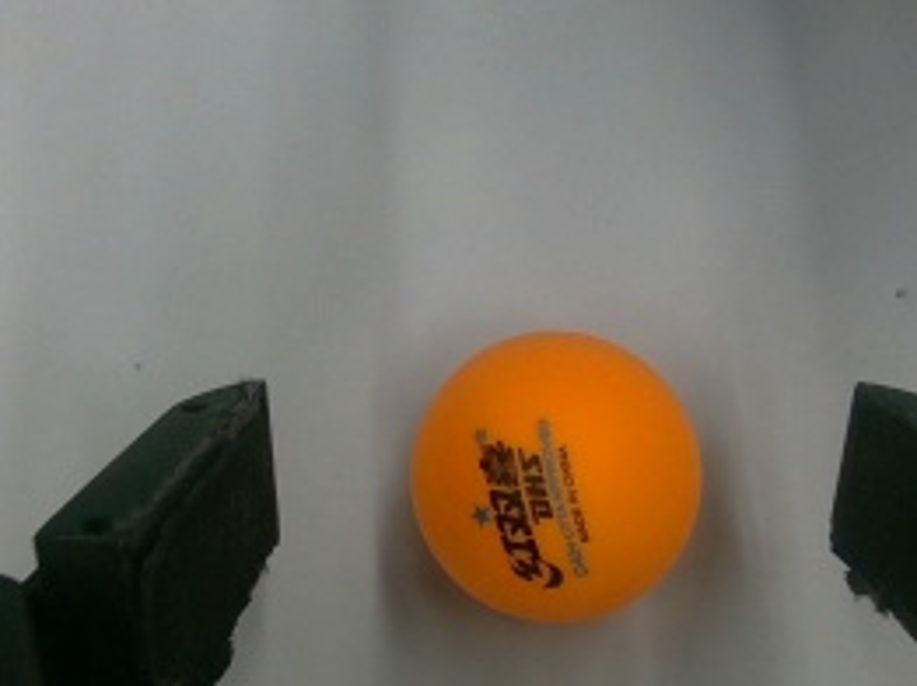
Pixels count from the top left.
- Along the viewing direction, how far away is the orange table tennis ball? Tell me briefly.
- From the viewpoint of this photo, the orange table tennis ball is 92 mm away.
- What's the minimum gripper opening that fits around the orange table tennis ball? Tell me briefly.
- The orange table tennis ball has a width of 38 mm.
